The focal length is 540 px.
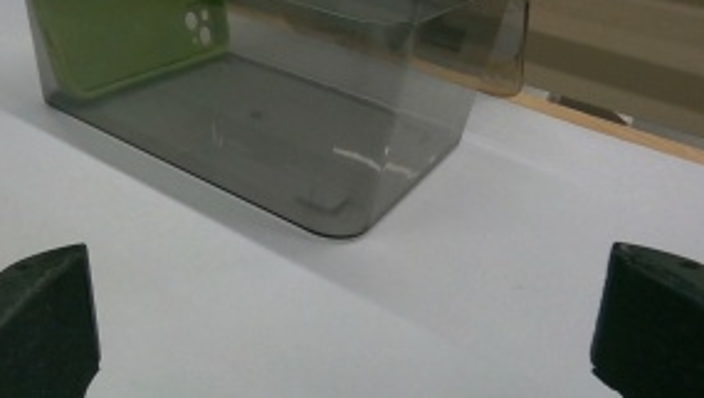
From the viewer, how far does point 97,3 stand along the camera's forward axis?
9.95 inches

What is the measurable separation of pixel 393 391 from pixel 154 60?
0.183 meters

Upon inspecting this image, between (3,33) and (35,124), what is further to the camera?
(3,33)

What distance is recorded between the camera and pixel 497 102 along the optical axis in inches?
17.03

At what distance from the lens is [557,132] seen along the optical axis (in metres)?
0.400

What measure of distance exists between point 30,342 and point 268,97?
0.173 m

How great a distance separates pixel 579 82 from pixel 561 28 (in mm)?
144

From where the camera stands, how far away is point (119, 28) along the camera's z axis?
0.252 metres

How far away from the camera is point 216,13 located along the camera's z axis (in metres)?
0.222

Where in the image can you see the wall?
(122, 18)

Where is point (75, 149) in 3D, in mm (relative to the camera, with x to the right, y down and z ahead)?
(-148, -27, 276)

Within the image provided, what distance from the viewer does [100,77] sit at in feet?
0.902

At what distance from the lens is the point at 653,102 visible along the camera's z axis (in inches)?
53.77

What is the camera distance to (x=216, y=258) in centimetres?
22.3

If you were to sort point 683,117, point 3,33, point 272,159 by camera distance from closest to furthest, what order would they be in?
point 272,159 → point 3,33 → point 683,117

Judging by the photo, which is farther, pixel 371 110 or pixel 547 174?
pixel 547 174

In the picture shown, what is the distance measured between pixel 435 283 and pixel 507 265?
4.1cm

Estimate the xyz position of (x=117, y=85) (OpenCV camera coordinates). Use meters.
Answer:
(-0.122, -0.059, 0.271)
